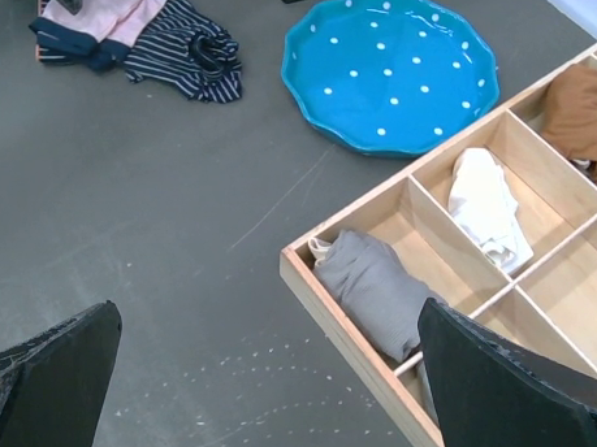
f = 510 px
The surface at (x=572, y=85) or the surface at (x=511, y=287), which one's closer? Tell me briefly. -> That would be the surface at (x=511, y=287).
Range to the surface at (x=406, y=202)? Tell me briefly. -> Maybe 40.5 centimetres.
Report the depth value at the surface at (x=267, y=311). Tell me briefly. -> It's about 38.0 centimetres away.
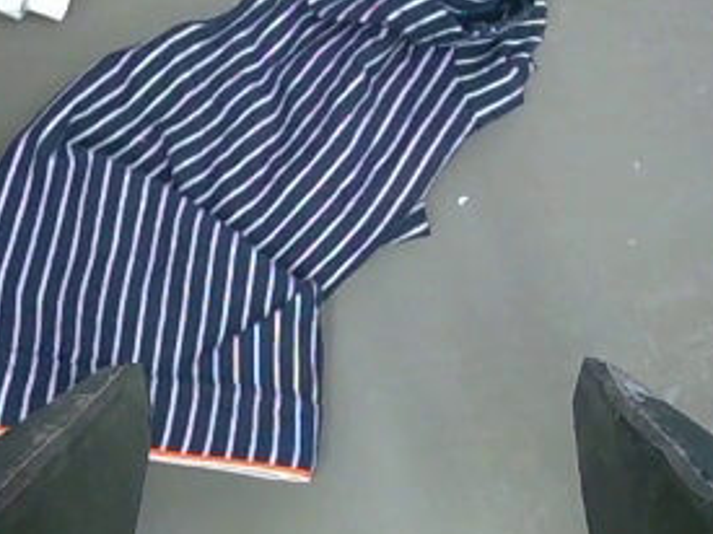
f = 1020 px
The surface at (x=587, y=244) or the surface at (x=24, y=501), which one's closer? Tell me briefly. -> That would be the surface at (x=24, y=501).
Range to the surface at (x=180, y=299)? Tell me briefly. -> Maybe 31.6 centimetres.
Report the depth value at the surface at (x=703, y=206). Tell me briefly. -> It's about 35.5 centimetres away.
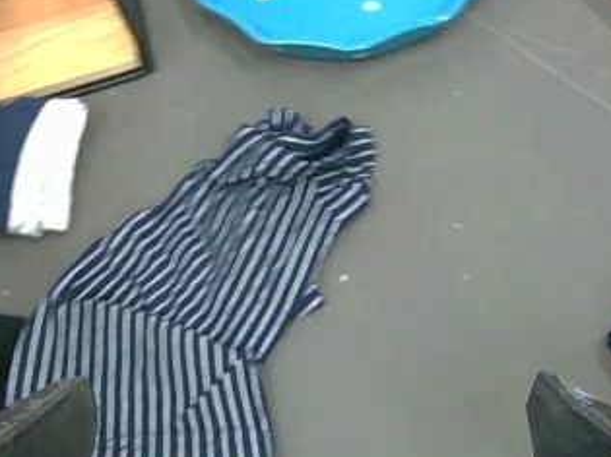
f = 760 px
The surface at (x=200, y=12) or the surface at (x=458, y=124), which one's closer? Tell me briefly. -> That would be the surface at (x=458, y=124).
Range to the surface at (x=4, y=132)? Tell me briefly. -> Maybe 41.0 centimetres.
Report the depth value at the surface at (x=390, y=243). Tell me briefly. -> It's about 38.6 centimetres away.
